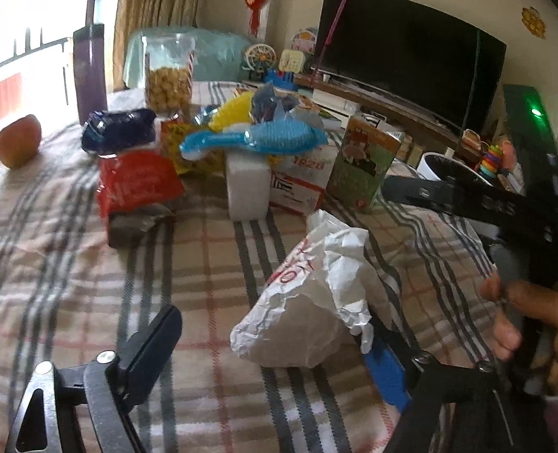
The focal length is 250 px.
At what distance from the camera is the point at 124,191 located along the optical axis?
14.0 cm

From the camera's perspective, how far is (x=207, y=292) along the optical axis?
0.14m

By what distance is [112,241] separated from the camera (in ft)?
0.49

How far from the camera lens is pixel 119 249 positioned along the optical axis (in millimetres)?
152

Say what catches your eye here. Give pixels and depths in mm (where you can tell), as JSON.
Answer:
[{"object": "apple", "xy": [18, 140]}, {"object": "dark television", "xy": [404, 56], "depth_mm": 1113}]

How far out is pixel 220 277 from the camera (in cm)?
15.2

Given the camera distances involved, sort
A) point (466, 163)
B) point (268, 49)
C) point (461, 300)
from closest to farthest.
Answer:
1. point (461, 300)
2. point (466, 163)
3. point (268, 49)

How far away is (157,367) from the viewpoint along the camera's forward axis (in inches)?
2.94

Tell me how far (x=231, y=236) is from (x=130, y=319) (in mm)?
92

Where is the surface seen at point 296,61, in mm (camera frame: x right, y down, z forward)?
(150, -1225, 1548)

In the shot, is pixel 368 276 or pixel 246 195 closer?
pixel 368 276

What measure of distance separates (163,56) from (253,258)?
1.321ft

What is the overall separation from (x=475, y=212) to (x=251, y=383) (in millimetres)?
150

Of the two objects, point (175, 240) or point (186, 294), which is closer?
point (186, 294)

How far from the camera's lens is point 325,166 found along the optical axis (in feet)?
0.72

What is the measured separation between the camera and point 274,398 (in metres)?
0.10

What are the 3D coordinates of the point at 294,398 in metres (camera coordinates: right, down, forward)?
(0.009, 0.084, 0.100)

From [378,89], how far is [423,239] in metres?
1.54
